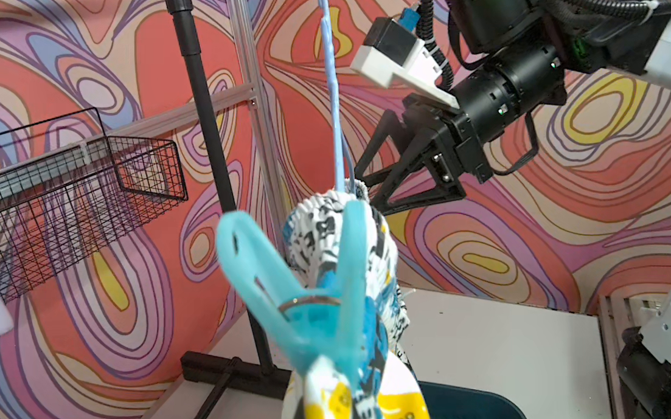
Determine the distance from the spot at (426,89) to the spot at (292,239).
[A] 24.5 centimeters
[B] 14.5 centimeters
A
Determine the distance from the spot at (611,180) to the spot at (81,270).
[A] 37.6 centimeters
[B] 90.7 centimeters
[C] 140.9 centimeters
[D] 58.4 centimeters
B
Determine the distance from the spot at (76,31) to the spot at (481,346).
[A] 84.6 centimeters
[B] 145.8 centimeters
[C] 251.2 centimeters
A
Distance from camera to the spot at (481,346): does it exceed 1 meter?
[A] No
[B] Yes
A
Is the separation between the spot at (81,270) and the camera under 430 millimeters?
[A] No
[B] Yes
A
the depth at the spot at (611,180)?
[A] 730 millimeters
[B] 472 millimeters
A
